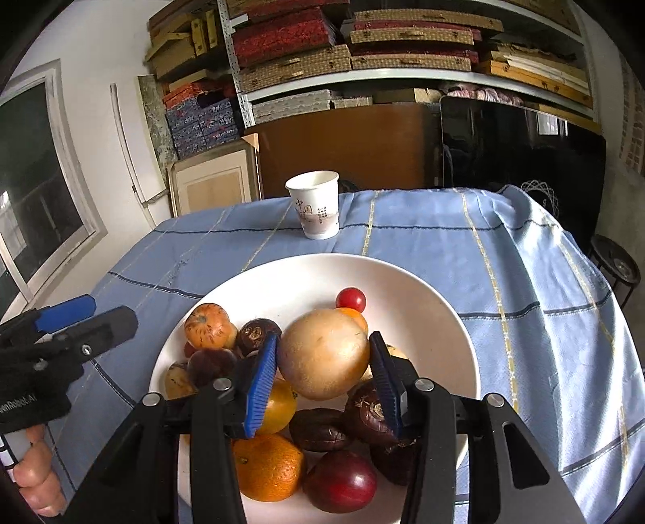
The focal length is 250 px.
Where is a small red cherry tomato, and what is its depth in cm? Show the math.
Position in the image: (350, 297)
Endpoints: (337, 295), (365, 301)
Apparent span = √((365 − 337)² + (301 − 295)²) = 29 px
Actual span ≈ 2.6 cm
Depth = focal length × actual span / apparent span = 250 × 2.6 / 29 = 22.4 cm
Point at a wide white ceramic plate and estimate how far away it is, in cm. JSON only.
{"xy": [413, 317], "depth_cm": 20.1}
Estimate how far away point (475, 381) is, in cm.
12.8
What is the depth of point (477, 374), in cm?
13.1
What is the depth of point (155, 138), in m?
1.117
